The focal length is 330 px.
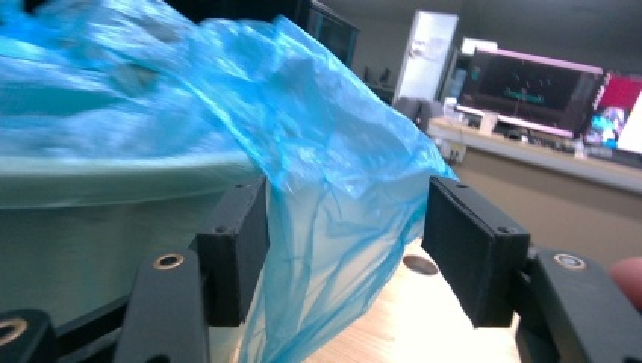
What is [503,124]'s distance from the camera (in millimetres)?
1719

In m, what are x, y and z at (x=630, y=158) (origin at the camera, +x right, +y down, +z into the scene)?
(1.484, -0.110, 1.561)

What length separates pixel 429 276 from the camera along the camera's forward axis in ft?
1.436

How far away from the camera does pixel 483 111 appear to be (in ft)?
5.908

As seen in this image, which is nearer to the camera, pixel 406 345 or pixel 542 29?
pixel 406 345

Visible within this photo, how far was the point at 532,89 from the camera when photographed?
67.58 inches

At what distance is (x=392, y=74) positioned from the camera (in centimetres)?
545.7

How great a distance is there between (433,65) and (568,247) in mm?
3736

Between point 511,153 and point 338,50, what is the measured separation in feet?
3.316

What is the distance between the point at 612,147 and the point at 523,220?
24.93 inches

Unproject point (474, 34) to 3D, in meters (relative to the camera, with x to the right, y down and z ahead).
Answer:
(2.053, -1.955, 4.337)

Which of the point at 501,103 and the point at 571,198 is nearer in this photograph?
the point at 571,198

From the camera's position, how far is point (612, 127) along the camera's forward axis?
1.592 m

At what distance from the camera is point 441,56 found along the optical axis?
452.7 centimetres

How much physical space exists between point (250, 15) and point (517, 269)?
1.572 meters

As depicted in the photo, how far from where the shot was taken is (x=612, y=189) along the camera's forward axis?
130.8 centimetres
